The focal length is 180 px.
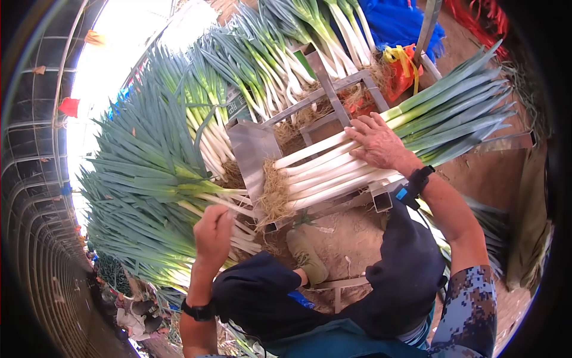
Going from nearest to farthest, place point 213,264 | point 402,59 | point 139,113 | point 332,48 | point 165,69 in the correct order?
point 213,264 → point 402,59 → point 332,48 → point 139,113 → point 165,69

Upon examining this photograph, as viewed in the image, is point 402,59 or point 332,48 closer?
point 402,59

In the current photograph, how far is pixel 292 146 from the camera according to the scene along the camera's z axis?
75.1 cm

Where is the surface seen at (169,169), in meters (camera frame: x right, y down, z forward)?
(-0.431, -0.044, 0.624)

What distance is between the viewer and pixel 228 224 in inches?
12.40

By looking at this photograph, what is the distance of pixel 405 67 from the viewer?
16.41 inches

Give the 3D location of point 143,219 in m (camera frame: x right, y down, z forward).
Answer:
(-0.612, 0.176, 0.644)

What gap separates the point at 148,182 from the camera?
59.6 cm

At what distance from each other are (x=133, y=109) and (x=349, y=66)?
933 millimetres

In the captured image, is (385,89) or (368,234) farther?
(368,234)

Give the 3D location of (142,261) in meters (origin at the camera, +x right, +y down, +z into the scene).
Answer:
(-0.745, 0.440, 0.714)

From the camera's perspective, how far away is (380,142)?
0.361 meters

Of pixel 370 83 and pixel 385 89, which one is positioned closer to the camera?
pixel 370 83

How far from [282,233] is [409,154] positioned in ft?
1.920

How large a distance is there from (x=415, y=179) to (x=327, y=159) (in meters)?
0.236

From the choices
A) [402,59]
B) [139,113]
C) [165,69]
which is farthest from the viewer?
[165,69]

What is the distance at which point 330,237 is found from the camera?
686 millimetres

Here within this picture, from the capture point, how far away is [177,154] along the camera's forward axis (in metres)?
0.711

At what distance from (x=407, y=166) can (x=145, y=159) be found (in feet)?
2.867

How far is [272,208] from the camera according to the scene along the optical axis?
0.435 metres

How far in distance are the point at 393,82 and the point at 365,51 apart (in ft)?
0.524

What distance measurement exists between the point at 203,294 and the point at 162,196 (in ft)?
1.738

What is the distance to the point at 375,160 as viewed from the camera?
36.7 centimetres
